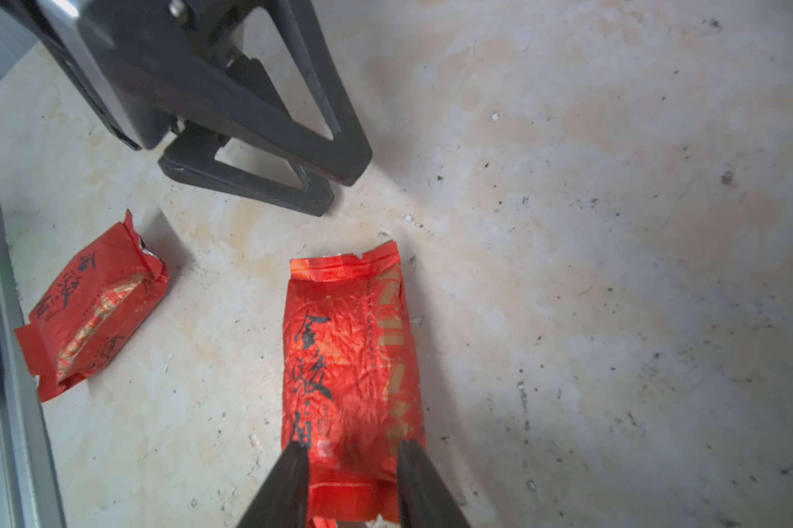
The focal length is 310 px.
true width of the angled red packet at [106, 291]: 5.5cm
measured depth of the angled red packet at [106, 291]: 16.5cm
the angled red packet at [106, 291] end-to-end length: 8.9cm
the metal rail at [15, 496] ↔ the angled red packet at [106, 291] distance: 12.8cm
